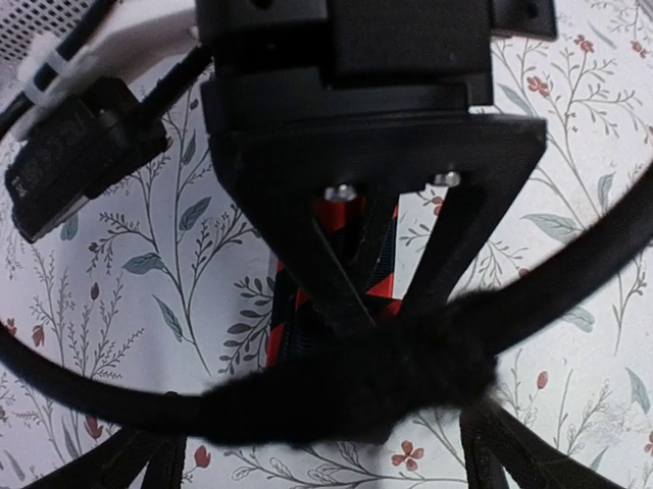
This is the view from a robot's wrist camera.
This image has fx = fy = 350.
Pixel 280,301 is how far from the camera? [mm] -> ~143 mm.
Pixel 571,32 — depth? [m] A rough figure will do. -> ~0.17 m.
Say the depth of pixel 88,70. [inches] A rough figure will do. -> ~3 in.
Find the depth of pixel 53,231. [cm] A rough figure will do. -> ~19 cm.
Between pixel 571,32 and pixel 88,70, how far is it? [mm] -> ~281 mm.
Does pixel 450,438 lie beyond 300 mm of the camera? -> No.
